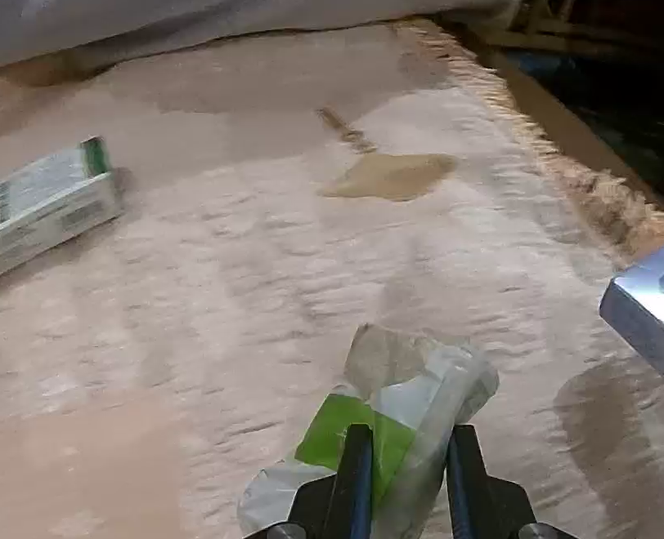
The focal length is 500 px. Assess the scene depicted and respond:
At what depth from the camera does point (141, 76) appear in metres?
0.319

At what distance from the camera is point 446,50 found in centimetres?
33.0

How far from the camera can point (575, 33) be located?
1.019 meters

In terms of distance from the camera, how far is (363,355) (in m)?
0.132

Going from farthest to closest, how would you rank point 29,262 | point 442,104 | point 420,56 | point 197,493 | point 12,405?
point 420,56 > point 442,104 > point 29,262 > point 12,405 > point 197,493

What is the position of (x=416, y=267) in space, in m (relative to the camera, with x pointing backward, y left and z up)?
(-0.229, -0.039, 0.001)

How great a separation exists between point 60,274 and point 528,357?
23.4 cm

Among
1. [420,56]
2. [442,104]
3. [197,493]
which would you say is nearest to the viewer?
[197,493]

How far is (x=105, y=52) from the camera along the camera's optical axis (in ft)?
1.047

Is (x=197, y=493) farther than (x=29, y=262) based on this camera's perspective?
No

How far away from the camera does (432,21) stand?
34.8 centimetres

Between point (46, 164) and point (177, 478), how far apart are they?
0.642ft

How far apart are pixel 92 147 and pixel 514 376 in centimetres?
25.1

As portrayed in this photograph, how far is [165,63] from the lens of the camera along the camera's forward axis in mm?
318

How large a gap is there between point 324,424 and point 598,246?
0.623 ft

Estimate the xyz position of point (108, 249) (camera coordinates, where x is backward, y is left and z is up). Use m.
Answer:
(-0.251, 0.120, 0.013)

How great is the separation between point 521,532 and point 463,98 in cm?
28.2

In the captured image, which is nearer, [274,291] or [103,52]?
[274,291]

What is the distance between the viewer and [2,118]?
0.325 meters

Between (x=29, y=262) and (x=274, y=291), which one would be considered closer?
(x=274, y=291)

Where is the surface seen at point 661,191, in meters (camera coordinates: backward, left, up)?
(-1.029, -0.787, 0.212)

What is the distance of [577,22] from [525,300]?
3.641ft

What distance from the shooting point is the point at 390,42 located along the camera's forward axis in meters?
0.331
